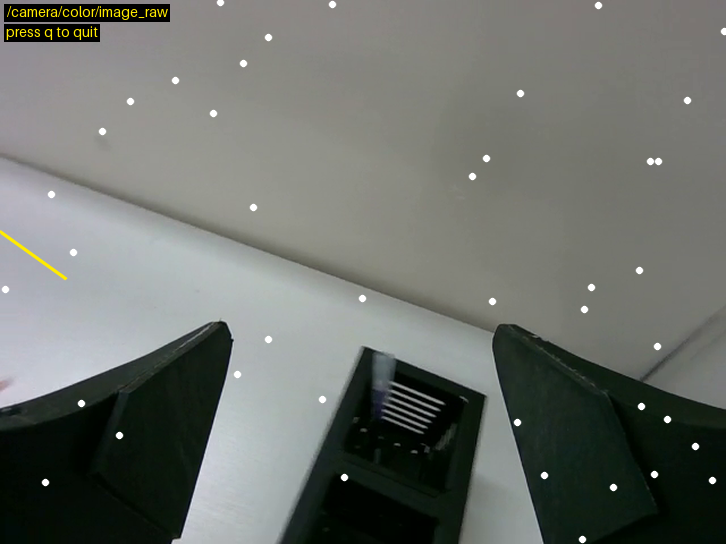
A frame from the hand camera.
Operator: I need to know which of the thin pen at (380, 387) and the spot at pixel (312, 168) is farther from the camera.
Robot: spot at pixel (312, 168)
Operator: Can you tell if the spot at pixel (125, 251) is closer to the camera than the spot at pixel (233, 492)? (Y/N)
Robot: N
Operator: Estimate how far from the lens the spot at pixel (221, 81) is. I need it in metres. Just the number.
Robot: 0.428
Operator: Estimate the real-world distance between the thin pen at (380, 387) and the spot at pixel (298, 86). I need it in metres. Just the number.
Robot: 0.275
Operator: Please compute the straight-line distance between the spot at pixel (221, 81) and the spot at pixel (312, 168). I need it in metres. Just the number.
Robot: 0.120
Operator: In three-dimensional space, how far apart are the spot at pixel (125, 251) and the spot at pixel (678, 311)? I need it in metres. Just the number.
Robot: 0.627
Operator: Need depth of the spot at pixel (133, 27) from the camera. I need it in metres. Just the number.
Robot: 0.416
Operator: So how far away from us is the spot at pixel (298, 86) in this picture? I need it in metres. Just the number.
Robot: 0.408
